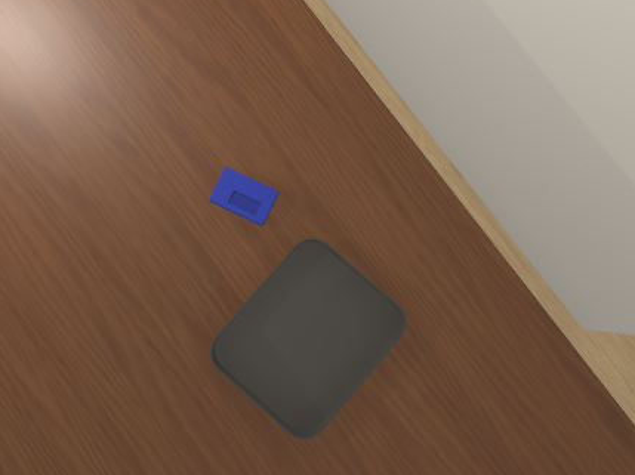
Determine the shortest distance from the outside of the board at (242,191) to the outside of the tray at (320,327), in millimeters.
42

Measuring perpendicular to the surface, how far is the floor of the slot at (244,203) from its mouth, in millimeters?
10

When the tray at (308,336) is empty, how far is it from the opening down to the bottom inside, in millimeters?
25

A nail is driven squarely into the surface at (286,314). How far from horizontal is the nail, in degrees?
90

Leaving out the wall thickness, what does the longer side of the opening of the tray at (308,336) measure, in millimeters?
172

